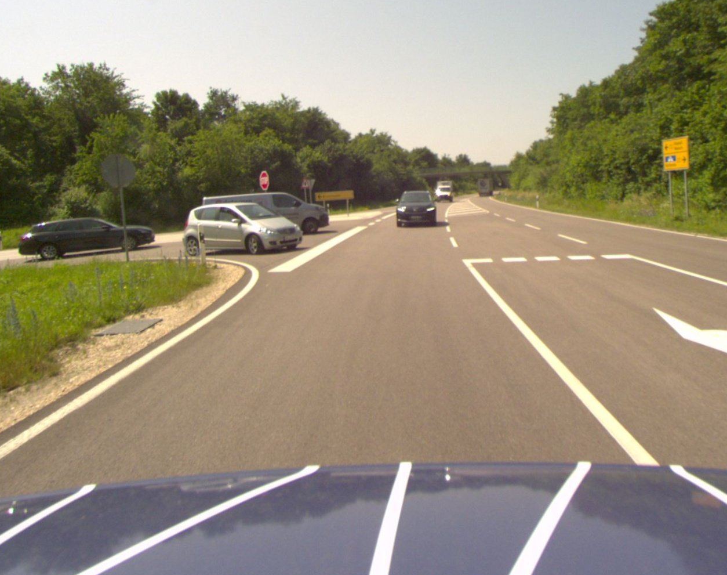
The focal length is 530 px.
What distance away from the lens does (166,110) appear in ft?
212

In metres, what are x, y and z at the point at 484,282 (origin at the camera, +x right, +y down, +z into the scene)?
(2.23, -0.12, 9.55)

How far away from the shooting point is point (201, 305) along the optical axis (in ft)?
30.1

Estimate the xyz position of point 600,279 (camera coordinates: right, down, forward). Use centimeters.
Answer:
(430, -15, 931)

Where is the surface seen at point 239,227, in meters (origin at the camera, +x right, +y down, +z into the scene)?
(-3.59, -1.85, 15.84)

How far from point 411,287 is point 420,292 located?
0.56m

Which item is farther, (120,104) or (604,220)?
(120,104)

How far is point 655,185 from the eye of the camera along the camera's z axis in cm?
2835

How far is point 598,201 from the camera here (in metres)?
35.0

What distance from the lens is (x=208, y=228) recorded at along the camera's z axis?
16554mm

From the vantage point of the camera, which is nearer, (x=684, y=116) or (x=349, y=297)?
(x=349, y=297)

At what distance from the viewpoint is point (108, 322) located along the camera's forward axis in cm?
775

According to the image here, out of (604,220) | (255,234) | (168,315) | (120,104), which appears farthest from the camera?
(120,104)

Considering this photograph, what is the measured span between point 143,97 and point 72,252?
130ft

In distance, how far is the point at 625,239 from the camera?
15642mm

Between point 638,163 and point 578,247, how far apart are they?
22.3 meters

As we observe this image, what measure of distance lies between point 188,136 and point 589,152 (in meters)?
37.7

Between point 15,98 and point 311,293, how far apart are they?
50.7 meters

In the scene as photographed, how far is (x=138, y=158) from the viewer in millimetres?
45742

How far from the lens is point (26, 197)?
41557mm

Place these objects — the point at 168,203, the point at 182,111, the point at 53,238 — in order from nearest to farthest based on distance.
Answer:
the point at 53,238, the point at 168,203, the point at 182,111

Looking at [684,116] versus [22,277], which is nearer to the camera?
[22,277]

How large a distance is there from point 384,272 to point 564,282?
3928 mm
